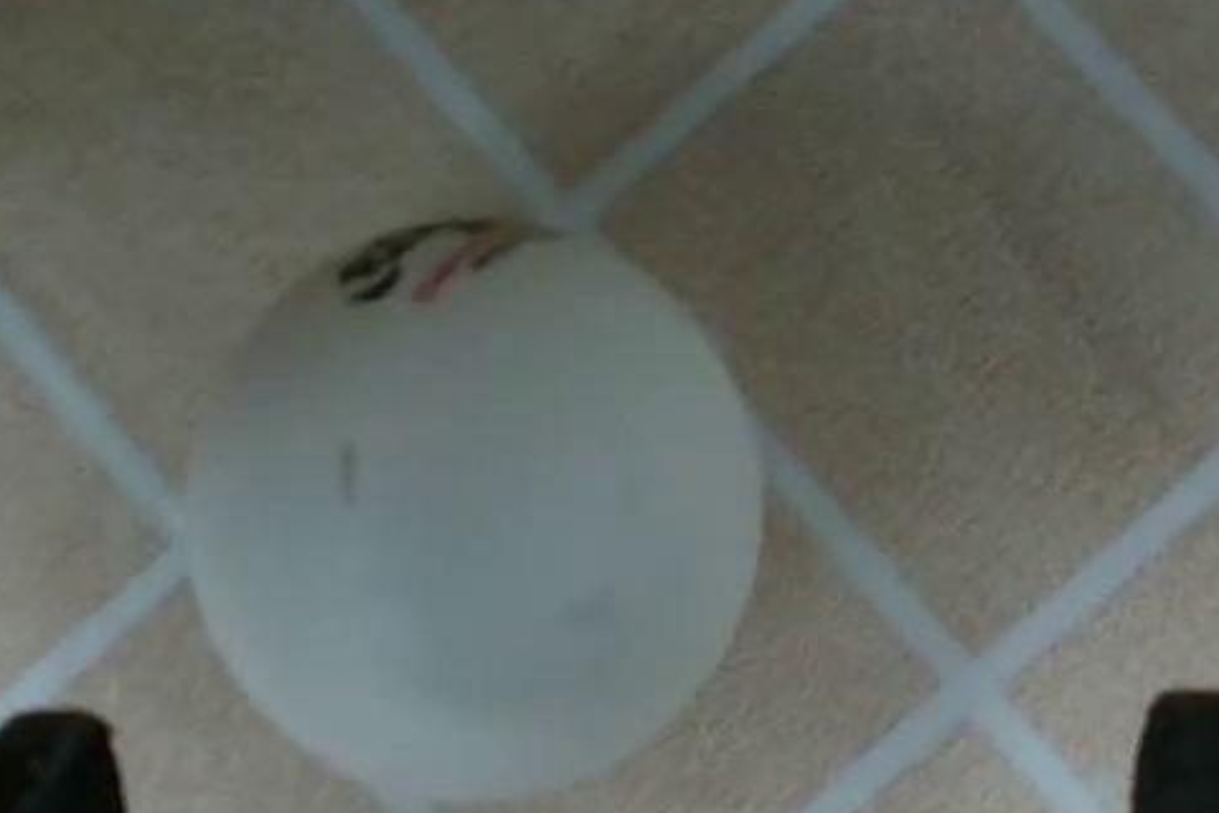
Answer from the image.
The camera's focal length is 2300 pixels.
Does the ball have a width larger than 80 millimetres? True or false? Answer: False
